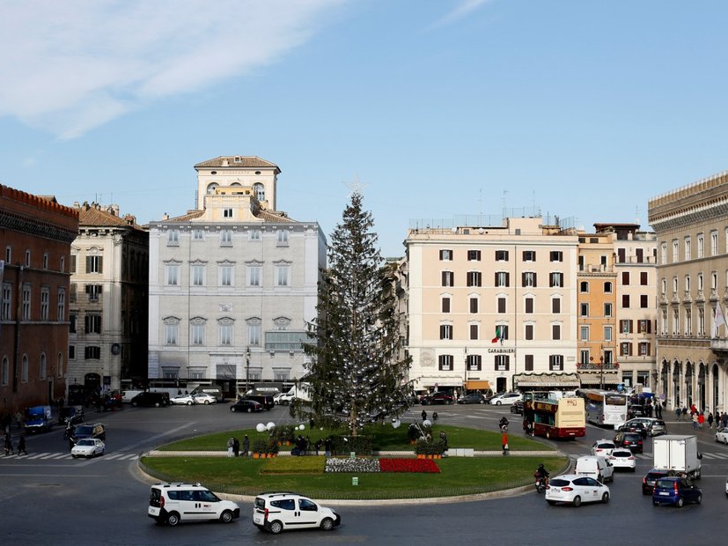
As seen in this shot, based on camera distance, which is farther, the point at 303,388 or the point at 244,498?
the point at 303,388

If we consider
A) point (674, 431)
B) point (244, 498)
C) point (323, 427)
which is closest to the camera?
point (244, 498)

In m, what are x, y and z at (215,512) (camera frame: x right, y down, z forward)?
(-5.52, 8.91, 38.39)

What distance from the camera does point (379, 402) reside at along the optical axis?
61856mm

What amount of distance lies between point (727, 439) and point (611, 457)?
20.6 m

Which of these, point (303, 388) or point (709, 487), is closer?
point (709, 487)

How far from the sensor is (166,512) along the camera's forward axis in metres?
37.8

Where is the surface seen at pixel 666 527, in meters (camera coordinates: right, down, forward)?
(10.93, 9.17, 37.48)

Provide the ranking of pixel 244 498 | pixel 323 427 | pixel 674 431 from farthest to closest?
pixel 674 431 > pixel 323 427 > pixel 244 498

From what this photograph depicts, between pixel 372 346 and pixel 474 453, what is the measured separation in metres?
8.92

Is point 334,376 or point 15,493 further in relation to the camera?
point 334,376

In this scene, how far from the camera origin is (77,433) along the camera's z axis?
2550 inches

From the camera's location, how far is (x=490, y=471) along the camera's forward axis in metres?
51.6

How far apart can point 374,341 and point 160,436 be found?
60.0ft

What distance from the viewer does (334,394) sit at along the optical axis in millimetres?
61798

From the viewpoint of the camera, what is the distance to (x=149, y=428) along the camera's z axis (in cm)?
7822

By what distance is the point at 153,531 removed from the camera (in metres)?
36.4

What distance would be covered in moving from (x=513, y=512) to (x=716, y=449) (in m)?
32.0

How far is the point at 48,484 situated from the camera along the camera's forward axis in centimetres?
4823

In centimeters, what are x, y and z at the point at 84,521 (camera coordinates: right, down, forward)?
(-1027, 915, 3799)

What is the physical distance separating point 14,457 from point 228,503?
83.5 ft

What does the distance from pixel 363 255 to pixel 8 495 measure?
27.7 meters

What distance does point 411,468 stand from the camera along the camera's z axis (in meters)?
52.1
